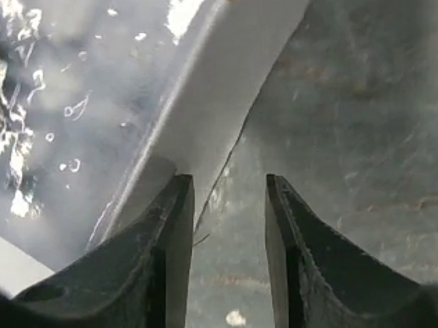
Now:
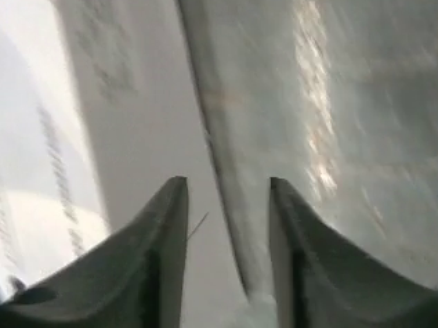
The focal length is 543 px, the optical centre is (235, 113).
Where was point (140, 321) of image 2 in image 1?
on the gripper
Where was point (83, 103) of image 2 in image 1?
out of view
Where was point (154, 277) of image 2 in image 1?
on the gripper
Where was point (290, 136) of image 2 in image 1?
out of view
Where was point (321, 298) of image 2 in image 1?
on the gripper
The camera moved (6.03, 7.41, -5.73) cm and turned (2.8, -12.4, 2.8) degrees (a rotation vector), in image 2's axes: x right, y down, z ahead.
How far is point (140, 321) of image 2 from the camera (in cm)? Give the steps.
In image 1: it moves with the camera, so can't triangulate
Depth ≈ 7.1 cm
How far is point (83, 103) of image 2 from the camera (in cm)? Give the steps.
In image 1: out of view, so can't triangulate
Depth ≈ 19.4 cm
